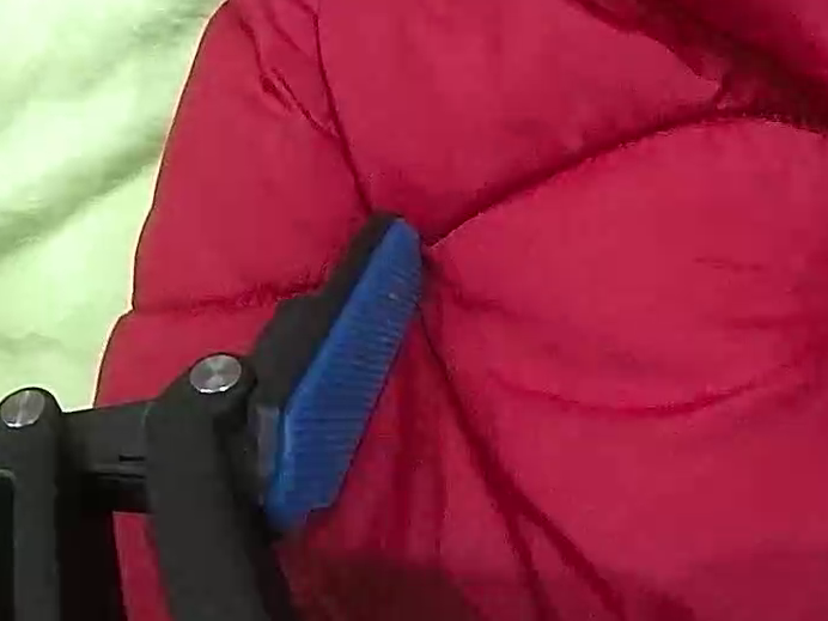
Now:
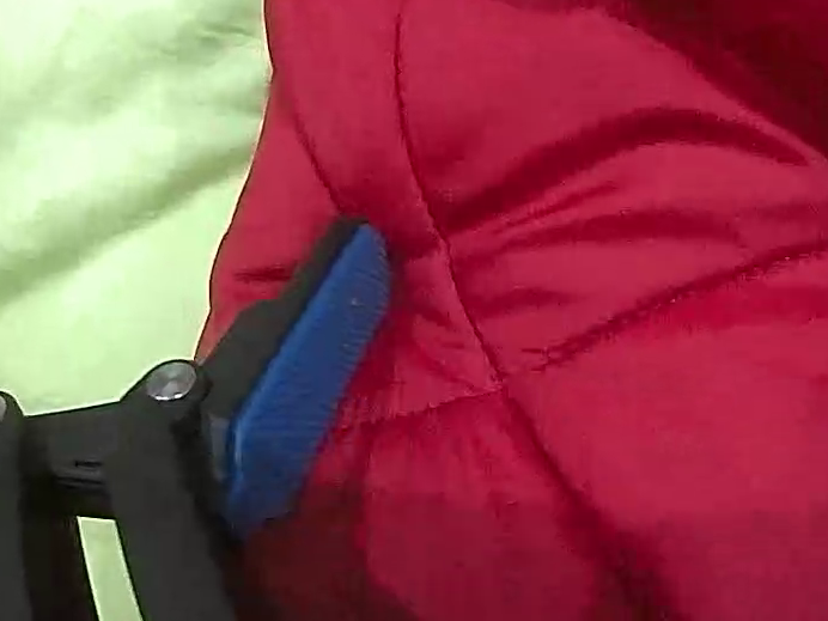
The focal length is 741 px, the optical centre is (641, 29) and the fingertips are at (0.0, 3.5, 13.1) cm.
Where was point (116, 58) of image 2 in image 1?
[100, 46]
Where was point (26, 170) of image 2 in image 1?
[23, 145]
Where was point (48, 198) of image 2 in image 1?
[43, 165]
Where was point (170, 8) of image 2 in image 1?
[145, 2]
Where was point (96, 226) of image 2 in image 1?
[84, 187]
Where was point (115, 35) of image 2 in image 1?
[99, 28]
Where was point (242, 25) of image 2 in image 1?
[207, 12]
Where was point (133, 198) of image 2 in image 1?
[115, 160]
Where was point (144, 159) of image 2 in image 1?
[123, 128]
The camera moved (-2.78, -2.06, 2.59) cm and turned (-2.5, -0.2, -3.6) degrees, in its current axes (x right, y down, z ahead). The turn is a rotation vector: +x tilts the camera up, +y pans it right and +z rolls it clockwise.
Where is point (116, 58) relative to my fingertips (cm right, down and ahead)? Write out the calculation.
In image 1: (100, 46)
Lens distortion: too large to triangulate
Estimated depth ≈ 15.7 cm
Right of the camera ≈ -13.6 cm
Down from the camera ≈ 0.7 cm
From the fingertips = (right, down, depth) - fingertips = (-13.6, 0.7, 15.7) - (0.0, 3.5, 13.1) = (-13.6, -2.8, 2.6) cm
Would the fingertips close on that exact spot? no
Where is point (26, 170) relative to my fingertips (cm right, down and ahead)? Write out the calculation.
In image 1: (23, 145)
Lens distortion: too large to triangulate
Estimated depth ≈ 14.0 cm
Right of the camera ≈ -15.9 cm
Down from the camera ≈ 3.6 cm
From the fingertips = (right, down, depth) - fingertips = (-15.9, 3.6, 14.0) - (0.0, 3.5, 13.1) = (-15.9, 0.1, 0.9) cm
Would the fingertips close on that exact spot? no
